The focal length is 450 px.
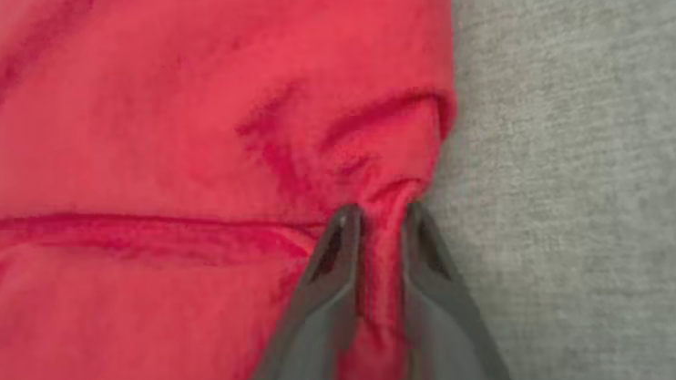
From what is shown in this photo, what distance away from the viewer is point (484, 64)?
107 mm

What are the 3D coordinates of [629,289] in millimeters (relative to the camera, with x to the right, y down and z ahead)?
(56, 19, 83)

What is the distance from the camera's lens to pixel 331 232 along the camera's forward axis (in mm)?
95

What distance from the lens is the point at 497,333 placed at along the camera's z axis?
9.2cm

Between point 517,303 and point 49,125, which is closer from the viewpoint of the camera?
point 517,303

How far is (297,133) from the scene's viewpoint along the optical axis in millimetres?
107

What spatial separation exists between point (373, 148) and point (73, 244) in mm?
79

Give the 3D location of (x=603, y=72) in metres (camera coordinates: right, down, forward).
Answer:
(0.058, -0.026, 0.094)

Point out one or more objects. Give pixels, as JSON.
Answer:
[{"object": "garment", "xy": [162, 126]}]

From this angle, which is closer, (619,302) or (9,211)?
(619,302)

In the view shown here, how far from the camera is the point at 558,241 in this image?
9.0 centimetres

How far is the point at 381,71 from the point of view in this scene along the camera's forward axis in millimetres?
103

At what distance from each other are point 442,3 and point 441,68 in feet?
0.053

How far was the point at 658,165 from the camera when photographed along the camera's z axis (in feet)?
0.279

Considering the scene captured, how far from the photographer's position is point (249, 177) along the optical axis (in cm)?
10.7

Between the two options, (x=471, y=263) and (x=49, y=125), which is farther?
(x=49, y=125)

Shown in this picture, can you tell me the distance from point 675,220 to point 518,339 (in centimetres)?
3.8

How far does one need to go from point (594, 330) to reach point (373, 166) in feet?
0.184
